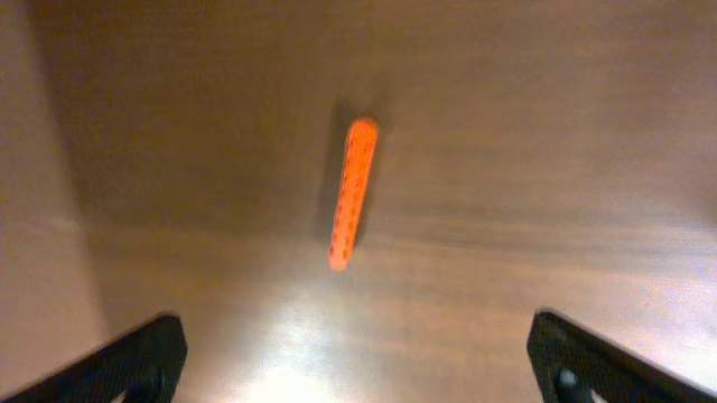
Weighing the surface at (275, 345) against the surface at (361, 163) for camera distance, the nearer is the surface at (361, 163).
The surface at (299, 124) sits 0.30 m from the camera.
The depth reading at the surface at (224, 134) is 0.32 m.
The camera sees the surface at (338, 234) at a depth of 0.29 m.
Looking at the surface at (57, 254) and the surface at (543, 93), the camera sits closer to the surface at (543, 93).
